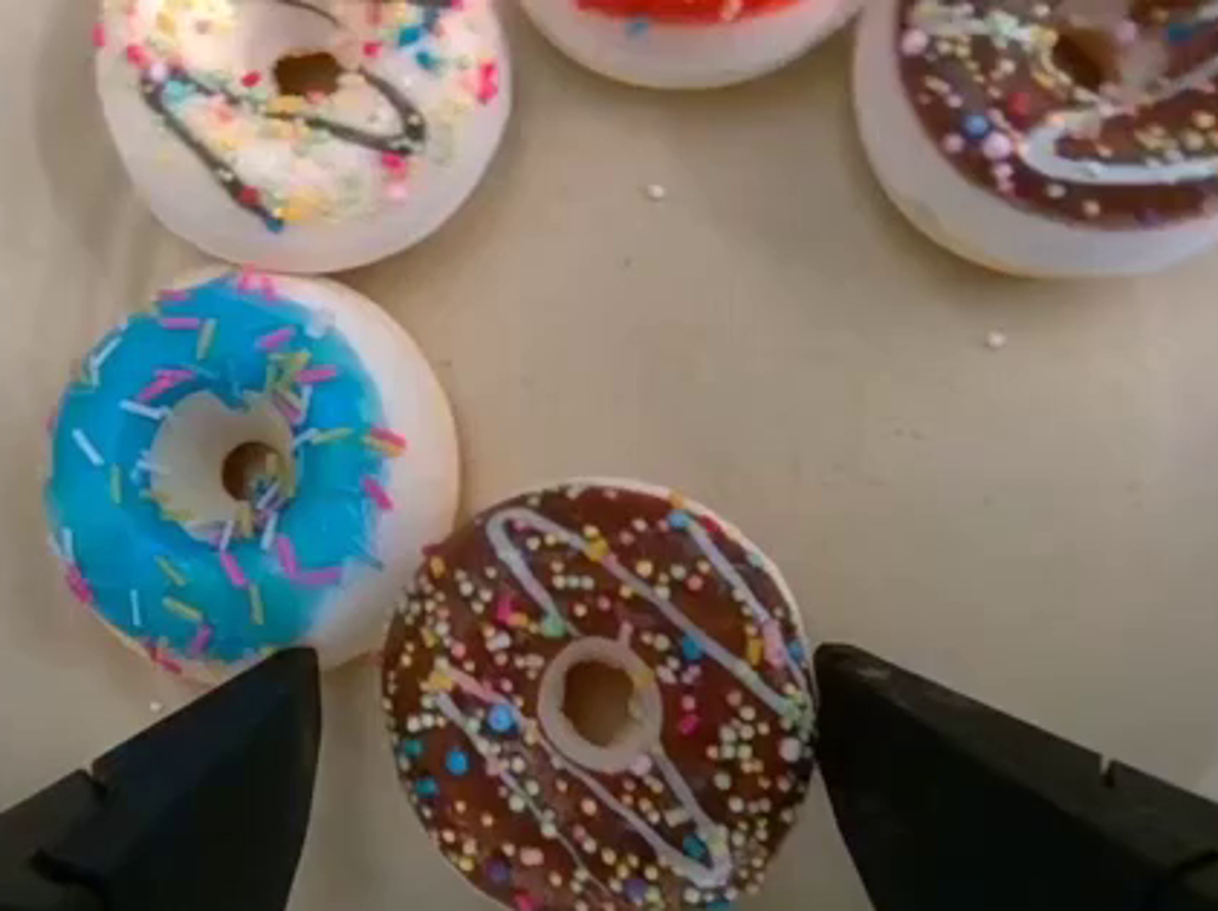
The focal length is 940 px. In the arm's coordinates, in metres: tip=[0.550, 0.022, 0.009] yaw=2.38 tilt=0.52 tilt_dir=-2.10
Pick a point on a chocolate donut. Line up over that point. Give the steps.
Chocolate donut: at (597, 704)
Spot straight below the gripper: (578, 683)
Gap right in the image ~ 0.003 m
Gap up in the image ~ -0.003 m
Image right, in the arm's axes = (cos(yaw), sin(yaw)) = (cos(2.38), sin(2.38)) = (-0.724, 0.690)
Image up, in the arm's axes = (-sin(yaw), cos(yaw)) = (-0.690, -0.724)
Move = gap right * image right + gap up * image up = 0.003 * (-0.724, 0.690) + (-0.003) * (-0.690, -0.724) = (0.000, 0.004) m
New position = tip + move = (0.550, 0.022) + (0.000, 0.004) = (0.550, 0.026) m
Length of the move = sqrt(0.000**2 + 0.004**2) = 0.004 m
Lined up before the move (within 0.02 m)? 0.004 < 0.02, so yes
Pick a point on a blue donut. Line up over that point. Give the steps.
Blue donut: at (247, 469)
Spot straight below the gripper: (578, 683)
Gap right in the image ~ -0.038 m
Gap up in the image ~ 0.024 m
Image right, in the arm's axes = (cos(yaw), sin(yaw)) = (cos(2.38), sin(2.38)) = (-0.724, 0.690)
Image up, in the arm's axes = (-sin(yaw), cos(yaw)) = (-0.690, -0.724)
Move = gap right * image right + gap up * image up = -0.038 * (-0.724, 0.690) + 0.024 * (-0.690, -0.724) = (0.011, -0.044) m
New position = tip + move = (0.550, 0.022) + (0.011, -0.044) = (0.561, -0.022) m
Length of the move = sqrt(0.011**2 + (-0.044)**2) = 0.045 m
Lined up before the move (within 0.02 m)? 0.045 >= 0.02, so no
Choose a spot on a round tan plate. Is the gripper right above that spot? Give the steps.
Round tan plate: at (1170, 522)
Spot straight below the gripper: (578, 683)
Gap right in the image ~ 0.069 m
Gap up in the image ~ 0.019 m
Image right, in the arm's axes = (cos(yaw), sin(yaw)) = (cos(2.38), sin(2.38)) = (-0.724, 0.690)
Image up, in the arm's axes = (-sin(yaw), cos(yaw)) = (-0.690, -0.724)
Move = gap right * image right + gap up * image up = 0.069 * (-0.724, 0.690) + 0.019 * (-0.690, -0.724) = (-0.063, 0.034) m
New position = tip + move = (0.550, 0.022) + (-0.063, 0.034) = (0.487, 0.056) m
Length of the move = sqrt((-0.063)**2 + 0.034**2) = 0.072 m
Lined up (within 0.02 m)? 0.072 >= 0.02, so no
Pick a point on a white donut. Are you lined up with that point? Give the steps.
White donut: at (308, 114)
Spot straight below the gripper: (578, 683)
Gap right in the image ~ -0.030 m
Gap up in the image ~ 0.065 m
Image right, in the arm's axes = (cos(yaw), sin(yaw)) = (cos(2.38), sin(2.38)) = (-0.724, 0.690)
Image up, in the arm's axes = (-sin(yaw), cos(yaw)) = (-0.690, -0.724)
Move = gap right * image right + gap up * image up = -0.030 * (-0.724, 0.690) + 0.065 * (-0.690, -0.724) = (-0.023, -0.068) m
New position = tip + move = (0.550, 0.022) + (-0.023, -0.068) = (0.527, -0.046) m
Length of the move = sqrt((-0.023)**2 + (-0.068)**2) = 0.072 m
Lined up (within 0.02 m)? 0.072 >= 0.02, so no
